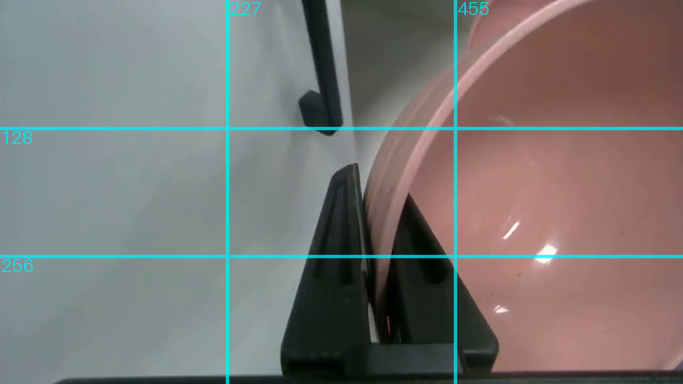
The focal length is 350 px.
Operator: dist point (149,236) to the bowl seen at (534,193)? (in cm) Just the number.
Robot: 17.3
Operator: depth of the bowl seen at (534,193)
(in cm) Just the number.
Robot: 15.2
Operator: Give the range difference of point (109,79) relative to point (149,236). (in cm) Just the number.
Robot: -4.8
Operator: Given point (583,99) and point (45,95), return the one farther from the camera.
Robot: point (583,99)
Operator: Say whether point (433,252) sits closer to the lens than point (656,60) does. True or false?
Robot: True
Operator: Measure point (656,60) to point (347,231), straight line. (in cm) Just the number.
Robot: 11.6
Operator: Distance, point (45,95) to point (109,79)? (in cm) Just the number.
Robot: 1.8
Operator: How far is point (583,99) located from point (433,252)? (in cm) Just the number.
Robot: 9.8
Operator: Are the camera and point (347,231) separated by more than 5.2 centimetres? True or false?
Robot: True
